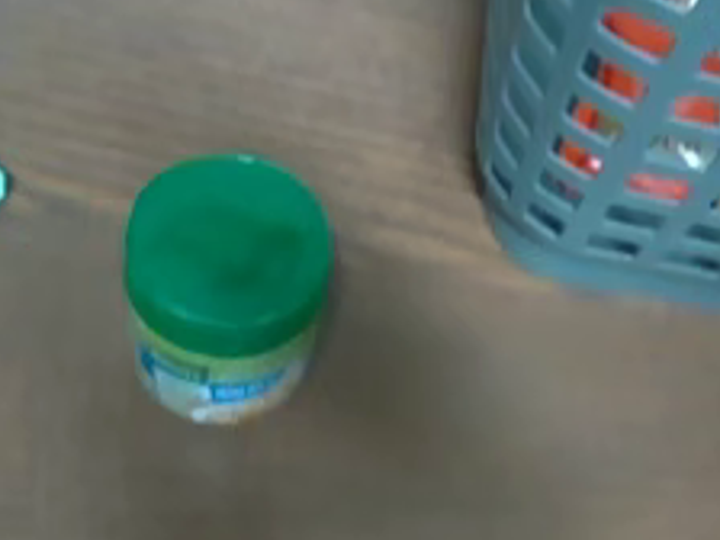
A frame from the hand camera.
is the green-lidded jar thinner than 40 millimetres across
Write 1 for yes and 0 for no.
0
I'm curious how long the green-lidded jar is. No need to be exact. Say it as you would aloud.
Ninety-five millimetres.
